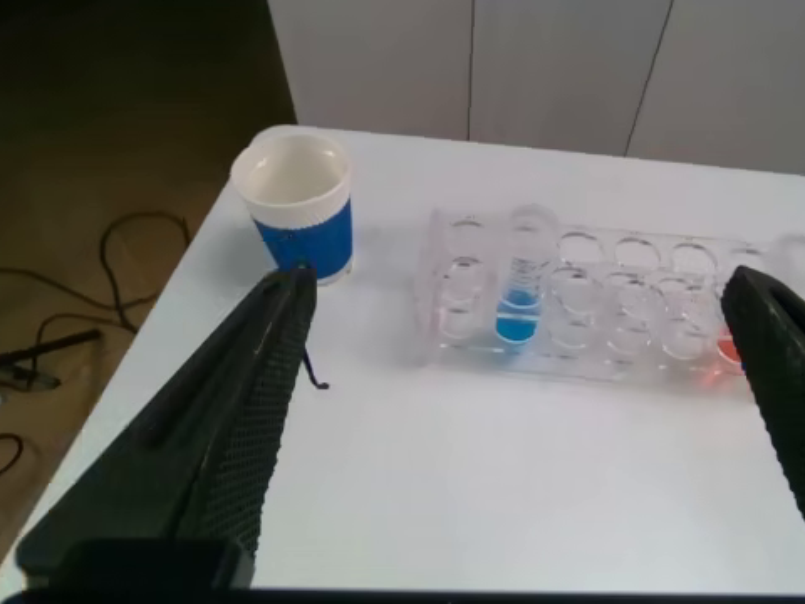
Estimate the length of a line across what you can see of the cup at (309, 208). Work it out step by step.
True size ≈ 6.3 cm
Endpoints: (248, 210), (348, 207)
Size in the image = sqrt((348 - 248)^2 + (210 - 207)^2) = 100 px
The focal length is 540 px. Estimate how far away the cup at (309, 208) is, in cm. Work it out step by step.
Distance from the camera = focal length * true size / size in the image = 540 * 6.3 / 100 = 34.0 cm
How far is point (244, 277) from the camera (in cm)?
41.5
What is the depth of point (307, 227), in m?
0.355
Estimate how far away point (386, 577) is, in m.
0.293
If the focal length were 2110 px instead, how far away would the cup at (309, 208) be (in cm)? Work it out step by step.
Distance from the camera = focal length * true size / size in the image = 2110 * 6.3 / 100 = 132.9 cm
